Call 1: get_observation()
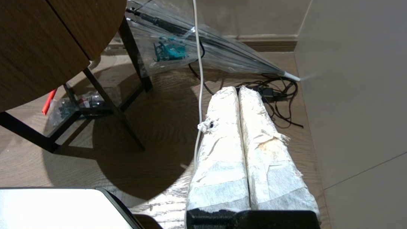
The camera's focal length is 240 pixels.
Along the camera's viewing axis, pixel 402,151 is 35.0 cm out.
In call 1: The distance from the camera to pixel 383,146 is 39.4 cm.
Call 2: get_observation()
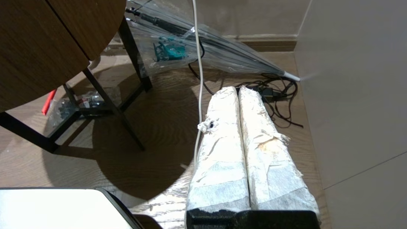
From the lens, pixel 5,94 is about 32.6 cm away.
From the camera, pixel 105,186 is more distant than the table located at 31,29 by 46.3 cm.
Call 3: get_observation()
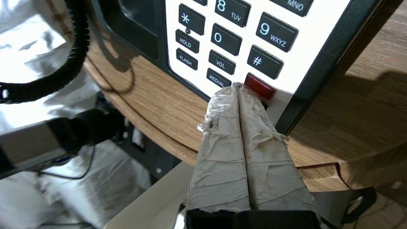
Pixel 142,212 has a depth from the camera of 36.6 cm.
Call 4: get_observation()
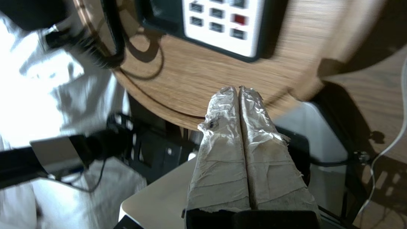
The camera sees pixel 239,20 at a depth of 19.3 cm.
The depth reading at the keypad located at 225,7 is 19.3 cm.
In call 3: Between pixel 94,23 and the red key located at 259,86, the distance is 19.8 cm.
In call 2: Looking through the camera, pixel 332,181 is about 60.3 cm away.
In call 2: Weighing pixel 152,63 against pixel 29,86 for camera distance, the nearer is pixel 29,86.
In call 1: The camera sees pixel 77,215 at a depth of 46.1 cm.
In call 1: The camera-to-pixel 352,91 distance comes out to 49.4 cm.
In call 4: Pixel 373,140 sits 75.7 cm from the camera.
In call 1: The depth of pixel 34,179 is 77.1 cm.
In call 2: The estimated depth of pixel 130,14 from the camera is 73.0 cm.
